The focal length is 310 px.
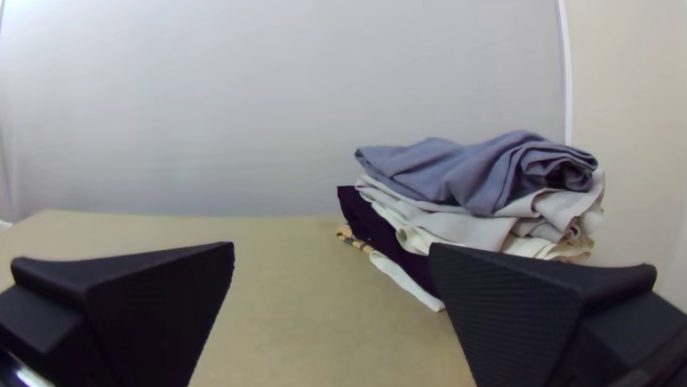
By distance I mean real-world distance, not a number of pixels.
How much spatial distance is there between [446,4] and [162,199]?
0.809 meters

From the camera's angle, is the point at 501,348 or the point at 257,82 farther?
the point at 257,82

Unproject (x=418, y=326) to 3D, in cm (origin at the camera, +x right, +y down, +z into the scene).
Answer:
(7.5, 13.3, 27.9)

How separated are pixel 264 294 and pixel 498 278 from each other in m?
0.321

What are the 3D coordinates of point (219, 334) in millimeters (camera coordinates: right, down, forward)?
(-123, 145, 267)

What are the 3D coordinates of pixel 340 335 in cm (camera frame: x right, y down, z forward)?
(-0.2, 13.8, 27.3)

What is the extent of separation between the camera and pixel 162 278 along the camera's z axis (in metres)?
0.061

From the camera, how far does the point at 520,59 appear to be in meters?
0.565

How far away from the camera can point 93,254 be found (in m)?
0.395

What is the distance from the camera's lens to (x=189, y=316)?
7.1 cm

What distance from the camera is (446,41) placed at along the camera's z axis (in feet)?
1.838

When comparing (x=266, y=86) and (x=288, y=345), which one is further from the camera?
(x=266, y=86)

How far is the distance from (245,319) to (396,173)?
0.247 m

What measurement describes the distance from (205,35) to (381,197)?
1.699 feet

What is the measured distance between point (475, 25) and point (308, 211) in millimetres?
555

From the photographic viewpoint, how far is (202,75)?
584 millimetres

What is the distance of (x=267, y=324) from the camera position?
0.290 metres

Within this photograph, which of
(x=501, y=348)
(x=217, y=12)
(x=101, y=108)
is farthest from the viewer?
(x=101, y=108)

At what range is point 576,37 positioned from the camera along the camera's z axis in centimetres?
49.8

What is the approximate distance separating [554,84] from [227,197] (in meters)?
0.831

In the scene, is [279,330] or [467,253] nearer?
[467,253]

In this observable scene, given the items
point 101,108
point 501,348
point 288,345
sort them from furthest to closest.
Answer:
point 101,108 > point 288,345 > point 501,348

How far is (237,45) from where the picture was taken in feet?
1.854
